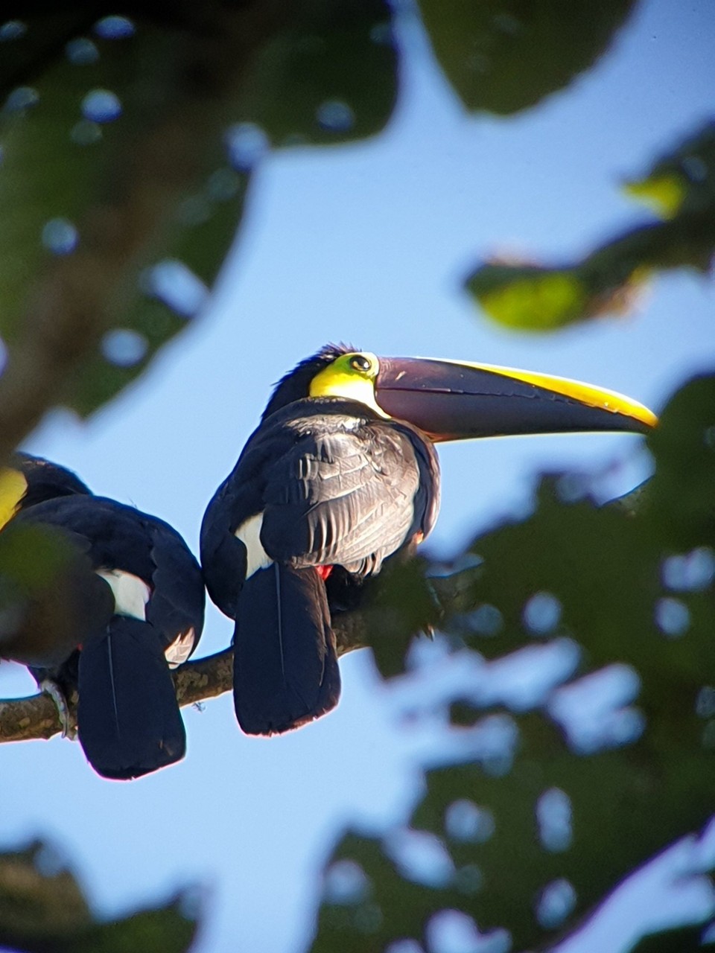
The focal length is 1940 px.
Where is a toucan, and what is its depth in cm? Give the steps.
Location: (354, 501)
Endpoints: (235, 711), (487, 364)
Size in pixels = √((487 − 235)² + (711 − 364)²) = 429 px
Physical size ≈ 24.5 cm
Depth = focal length × physical size ÷ size in pixels = 1940 × 24.5 ÷ 429 = 110.8 cm
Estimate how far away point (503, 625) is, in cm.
66.3
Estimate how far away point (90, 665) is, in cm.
100.6
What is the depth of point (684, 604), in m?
0.635
